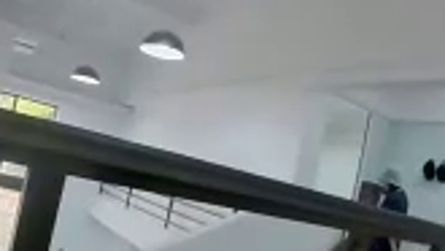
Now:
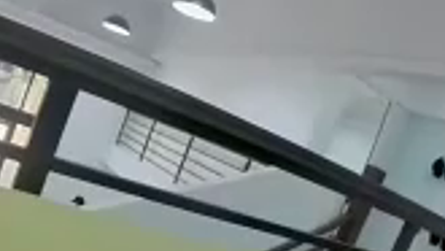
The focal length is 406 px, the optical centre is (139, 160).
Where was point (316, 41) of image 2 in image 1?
[290, 65]
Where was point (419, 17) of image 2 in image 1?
[389, 25]
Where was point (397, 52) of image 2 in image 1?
[374, 64]
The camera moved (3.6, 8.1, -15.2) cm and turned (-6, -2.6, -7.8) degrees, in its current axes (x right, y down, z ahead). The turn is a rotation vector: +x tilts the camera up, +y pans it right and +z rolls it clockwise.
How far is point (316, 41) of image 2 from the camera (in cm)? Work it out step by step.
In image 1: (290, 65)
Lens distortion: too large to triangulate
Estimated depth ≈ 408.8 cm
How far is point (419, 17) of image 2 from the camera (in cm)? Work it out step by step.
In image 1: (389, 25)
Lens distortion: too large to triangulate
Estimated depth ≈ 312.3 cm
